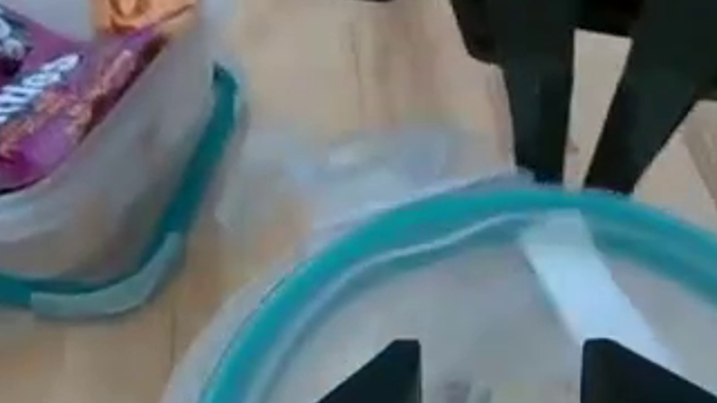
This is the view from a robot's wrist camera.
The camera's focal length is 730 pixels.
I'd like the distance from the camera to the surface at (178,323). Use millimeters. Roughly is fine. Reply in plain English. The surface at (178,323) sits 240 mm from the camera.
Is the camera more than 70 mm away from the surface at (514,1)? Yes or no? yes
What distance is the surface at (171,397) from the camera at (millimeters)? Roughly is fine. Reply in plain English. The range from the camera to the surface at (171,397) is 219 mm.
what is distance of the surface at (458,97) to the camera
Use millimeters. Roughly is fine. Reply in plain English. The distance from the camera to the surface at (458,97) is 319 mm.
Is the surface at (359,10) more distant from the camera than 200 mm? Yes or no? yes
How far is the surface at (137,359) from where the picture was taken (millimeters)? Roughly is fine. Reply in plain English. In camera coordinates, the surface at (137,359) has a depth of 231 mm.
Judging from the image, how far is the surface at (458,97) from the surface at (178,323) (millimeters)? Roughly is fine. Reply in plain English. The straight-line distance between the surface at (458,97) and the surface at (178,323) is 155 mm.
